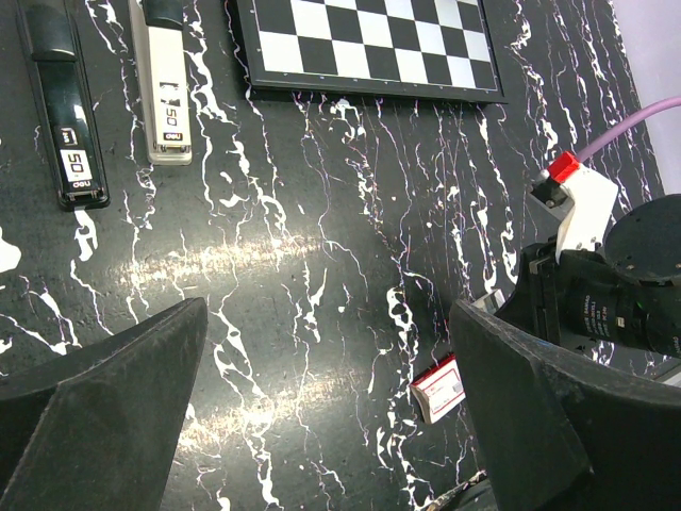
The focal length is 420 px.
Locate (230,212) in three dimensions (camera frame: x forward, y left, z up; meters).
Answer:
(0.340, 0.083, 0.038)

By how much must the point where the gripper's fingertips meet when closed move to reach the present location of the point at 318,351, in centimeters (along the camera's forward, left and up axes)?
(20.8, 1.0, -6.1)

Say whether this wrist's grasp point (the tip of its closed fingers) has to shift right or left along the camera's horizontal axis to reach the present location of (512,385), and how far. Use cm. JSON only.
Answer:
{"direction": "right", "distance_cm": 4.5}

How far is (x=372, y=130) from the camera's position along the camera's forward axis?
419mm

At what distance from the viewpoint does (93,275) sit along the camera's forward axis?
28.9 cm

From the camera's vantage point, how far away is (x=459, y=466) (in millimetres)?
406

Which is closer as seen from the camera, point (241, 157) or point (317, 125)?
point (241, 157)

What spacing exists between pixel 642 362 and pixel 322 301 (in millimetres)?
498

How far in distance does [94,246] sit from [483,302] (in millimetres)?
371

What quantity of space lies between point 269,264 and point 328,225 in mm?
67

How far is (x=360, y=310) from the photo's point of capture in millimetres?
381

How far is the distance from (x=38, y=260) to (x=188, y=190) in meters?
0.113

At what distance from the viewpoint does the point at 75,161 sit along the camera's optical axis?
260 mm

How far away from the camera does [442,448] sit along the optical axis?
40.0 cm

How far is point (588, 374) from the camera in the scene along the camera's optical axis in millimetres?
81

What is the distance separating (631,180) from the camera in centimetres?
63.2

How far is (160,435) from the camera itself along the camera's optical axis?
110mm

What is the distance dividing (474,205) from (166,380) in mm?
419

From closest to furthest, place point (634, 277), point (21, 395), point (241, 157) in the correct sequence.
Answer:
point (21, 395), point (634, 277), point (241, 157)

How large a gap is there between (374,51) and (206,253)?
0.256 meters

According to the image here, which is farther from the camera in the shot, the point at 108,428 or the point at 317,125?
the point at 317,125

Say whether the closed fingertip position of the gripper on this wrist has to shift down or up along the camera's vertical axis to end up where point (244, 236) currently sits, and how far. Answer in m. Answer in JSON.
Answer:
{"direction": "up", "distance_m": 0.036}

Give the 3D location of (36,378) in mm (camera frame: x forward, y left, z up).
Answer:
(76, 55, -22)

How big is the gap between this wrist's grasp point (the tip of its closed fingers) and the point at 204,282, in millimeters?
199

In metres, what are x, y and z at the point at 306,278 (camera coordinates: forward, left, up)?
(0.362, 0.022, -0.017)

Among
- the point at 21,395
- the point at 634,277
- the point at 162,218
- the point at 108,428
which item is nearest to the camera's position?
the point at 21,395

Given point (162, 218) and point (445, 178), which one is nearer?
point (162, 218)
